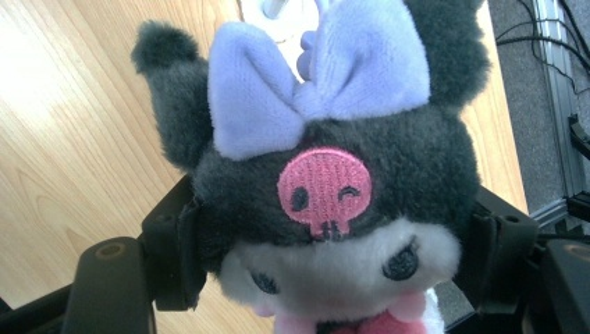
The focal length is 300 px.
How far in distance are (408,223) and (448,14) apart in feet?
0.15

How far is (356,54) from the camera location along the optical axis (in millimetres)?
61

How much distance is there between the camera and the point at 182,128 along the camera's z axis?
7.0cm

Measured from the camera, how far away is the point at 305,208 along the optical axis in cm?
6.5

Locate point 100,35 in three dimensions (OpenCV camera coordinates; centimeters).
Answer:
(-17.3, -11.8, 26.9)

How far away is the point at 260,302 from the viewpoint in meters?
0.07

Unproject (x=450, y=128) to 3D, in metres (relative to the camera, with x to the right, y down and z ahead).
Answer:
(0.034, -0.008, 0.065)

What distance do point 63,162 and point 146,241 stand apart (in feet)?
0.97

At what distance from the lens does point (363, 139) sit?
63 millimetres

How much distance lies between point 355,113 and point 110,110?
0.969 ft

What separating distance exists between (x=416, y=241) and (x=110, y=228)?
1.114 feet

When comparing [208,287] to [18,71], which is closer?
[18,71]

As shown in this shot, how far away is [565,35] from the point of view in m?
1.05

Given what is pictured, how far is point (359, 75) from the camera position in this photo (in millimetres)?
62

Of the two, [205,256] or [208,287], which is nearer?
[205,256]

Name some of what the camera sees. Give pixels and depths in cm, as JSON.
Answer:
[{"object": "plush toy", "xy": [327, 125], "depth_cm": 6.4}]

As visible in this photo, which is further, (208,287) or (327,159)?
(208,287)

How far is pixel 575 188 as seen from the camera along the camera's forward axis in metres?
1.23
